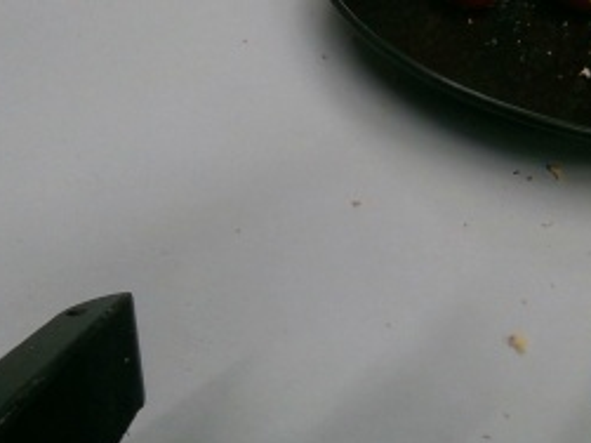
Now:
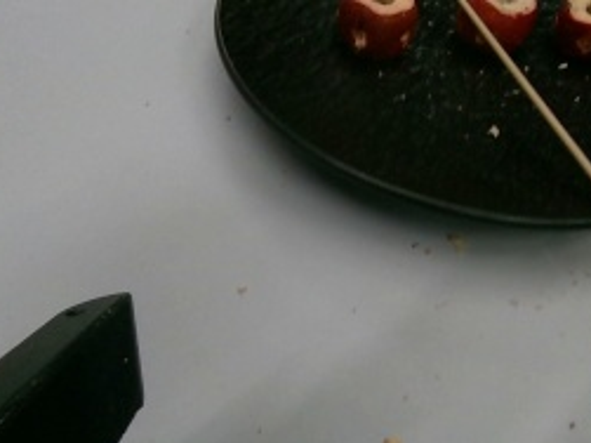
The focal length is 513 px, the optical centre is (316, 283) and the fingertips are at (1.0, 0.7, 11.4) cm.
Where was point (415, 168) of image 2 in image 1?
[519, 96]
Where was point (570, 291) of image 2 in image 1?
out of view
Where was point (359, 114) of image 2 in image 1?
[456, 52]
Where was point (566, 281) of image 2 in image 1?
out of view
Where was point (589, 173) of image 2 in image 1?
out of view
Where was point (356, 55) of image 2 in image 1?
[447, 3]
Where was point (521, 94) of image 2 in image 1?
out of view
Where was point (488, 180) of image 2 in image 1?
[589, 110]
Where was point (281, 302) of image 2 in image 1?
[394, 217]
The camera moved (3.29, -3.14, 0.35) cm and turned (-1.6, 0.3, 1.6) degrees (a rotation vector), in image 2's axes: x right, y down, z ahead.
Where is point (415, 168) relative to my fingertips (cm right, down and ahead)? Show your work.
Match in image 1: (519, 96)
Lens distortion: small
With the camera's turn undone = (519, 96) rotated by (1.6, -0.3, -1.6) degrees = (513, 74)
Shift in x = 513 - 415 = 98 px
Pixels from centre = 513 - 316 = 197 px
Depth = (focal length * move right - pixels from centre * move ahead) / shift = (513 * 3.29 - 197 * 0.35) / 98 = (1687.77 - 68.95) / 98 = 1618.82 / 98 = 16.5 cm
Right of the camera = (x - centre x) * depth / focal length = (415 - 316) * 16.5 / 513 = 3.2 cm
Down from the camera = (y - centre y) * depth / focal length = (168 - 283) * 16.5 / 513 = -3.7 cm
From the fingertips = (right, down, depth) - fingertips = (3.2, -3.7, 16.5) - (1.0, 0.7, 11.4) = (2.2, -4.4, 5.1) cm
Between the fingers? no
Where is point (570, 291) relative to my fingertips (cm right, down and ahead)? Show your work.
Match in image 1: out of view, so can't triangulate
Depth by eye ≈ 16.1 cm
Right of the camera = (x - centre x) * depth / focal length = (570 - 316) * 16.1 / 513 = 8.0 cm
Down from the camera = (y - centre y) * depth / focal length = (291 - 283) * 16.1 / 513 = 0.3 cm
From the fingertips = (right, down, depth) - fingertips = (8.0, 0.3, 16.1) - (1.0, 0.7, 11.4) = (7.0, -0.4, 4.7) cm
Between the fingers? no
